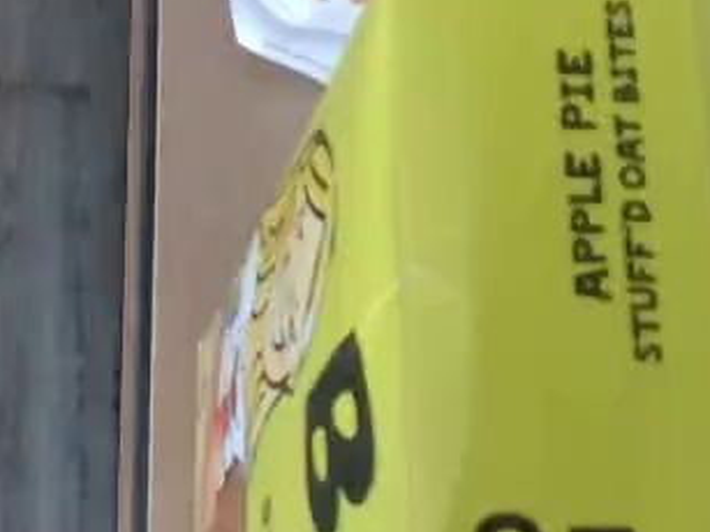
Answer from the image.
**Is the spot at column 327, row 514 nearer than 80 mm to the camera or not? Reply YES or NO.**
NO.

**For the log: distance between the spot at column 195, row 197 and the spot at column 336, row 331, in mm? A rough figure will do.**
153 mm.

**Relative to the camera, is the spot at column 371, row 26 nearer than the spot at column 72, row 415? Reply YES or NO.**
YES.

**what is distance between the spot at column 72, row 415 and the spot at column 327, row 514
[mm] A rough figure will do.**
877 mm.

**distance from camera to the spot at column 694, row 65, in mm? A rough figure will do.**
158 mm.

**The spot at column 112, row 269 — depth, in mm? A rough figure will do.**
1053 mm.

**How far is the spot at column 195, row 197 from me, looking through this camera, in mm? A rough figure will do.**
306 mm.

